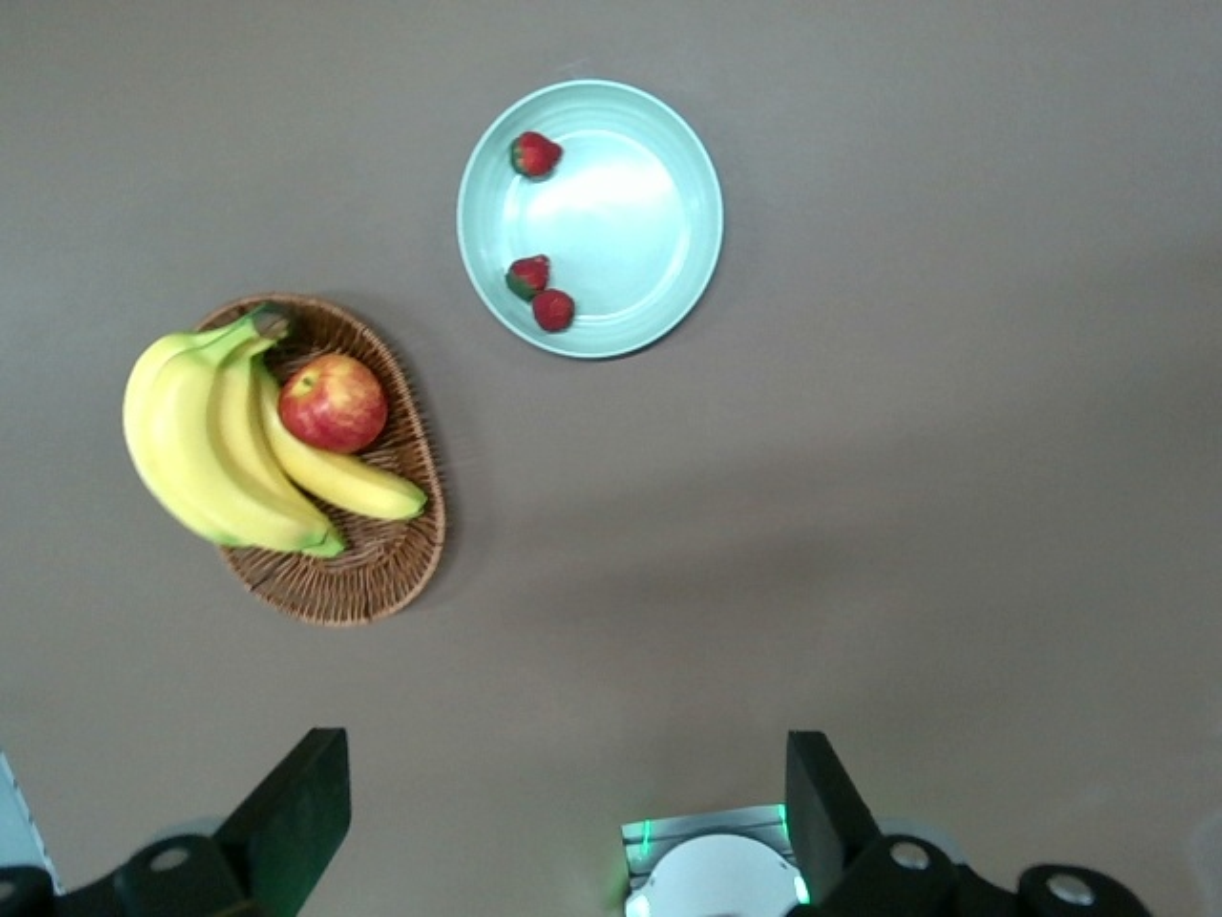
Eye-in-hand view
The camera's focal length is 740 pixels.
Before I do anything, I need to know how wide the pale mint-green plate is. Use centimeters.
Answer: I'd say 19.6 centimetres.
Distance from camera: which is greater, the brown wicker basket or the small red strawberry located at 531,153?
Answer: The brown wicker basket is further.
